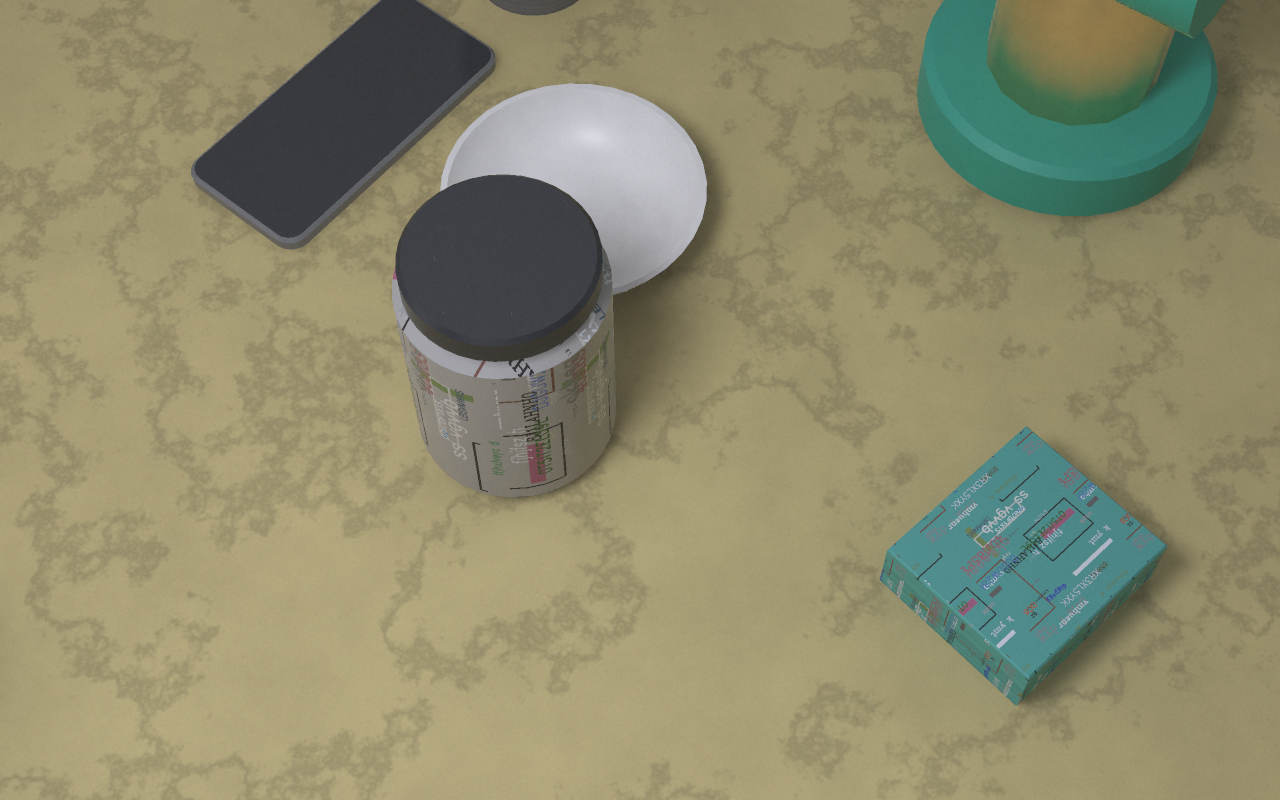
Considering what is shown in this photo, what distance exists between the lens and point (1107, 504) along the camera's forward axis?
772mm

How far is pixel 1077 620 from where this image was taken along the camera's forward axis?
2.449ft

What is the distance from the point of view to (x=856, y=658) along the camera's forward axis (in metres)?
0.771

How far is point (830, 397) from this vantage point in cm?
83.3

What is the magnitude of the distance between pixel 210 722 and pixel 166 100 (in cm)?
32.1

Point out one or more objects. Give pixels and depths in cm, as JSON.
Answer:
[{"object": "phone", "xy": [342, 120], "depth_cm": 90.0}, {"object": "jar", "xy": [507, 334], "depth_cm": 70.3}]

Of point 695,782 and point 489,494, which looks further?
point 489,494

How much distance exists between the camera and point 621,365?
0.841m

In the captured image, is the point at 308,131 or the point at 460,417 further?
the point at 308,131

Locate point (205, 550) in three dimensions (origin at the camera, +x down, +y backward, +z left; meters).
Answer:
(0.063, -0.797, 0.183)

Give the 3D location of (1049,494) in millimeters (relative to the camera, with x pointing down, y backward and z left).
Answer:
(39, -774, -167)

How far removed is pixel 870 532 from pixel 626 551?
0.339 feet

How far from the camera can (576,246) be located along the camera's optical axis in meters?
0.722

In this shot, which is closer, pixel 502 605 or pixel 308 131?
pixel 502 605

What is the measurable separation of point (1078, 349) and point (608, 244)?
0.711 ft

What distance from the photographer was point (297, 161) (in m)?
0.888

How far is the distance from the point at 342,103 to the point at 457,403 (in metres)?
0.229

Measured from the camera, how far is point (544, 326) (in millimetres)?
704
